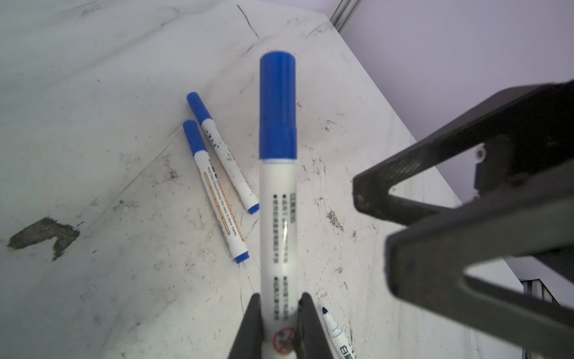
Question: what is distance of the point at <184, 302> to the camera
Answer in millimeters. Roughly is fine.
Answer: Approx. 168 mm.

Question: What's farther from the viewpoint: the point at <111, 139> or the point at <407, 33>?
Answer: The point at <407, 33>.

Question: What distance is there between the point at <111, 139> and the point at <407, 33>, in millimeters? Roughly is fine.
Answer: Approx. 595 mm.

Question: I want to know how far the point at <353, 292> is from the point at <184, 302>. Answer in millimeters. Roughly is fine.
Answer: Approx. 173 mm.

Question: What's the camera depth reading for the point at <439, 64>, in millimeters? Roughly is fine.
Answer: Approx. 487 mm.

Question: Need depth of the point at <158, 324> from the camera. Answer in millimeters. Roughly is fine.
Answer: Approx. 155 mm.

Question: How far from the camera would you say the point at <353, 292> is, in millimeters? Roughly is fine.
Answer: Approx. 249 mm.

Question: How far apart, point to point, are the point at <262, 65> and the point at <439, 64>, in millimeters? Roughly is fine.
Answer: Approx. 561 mm.

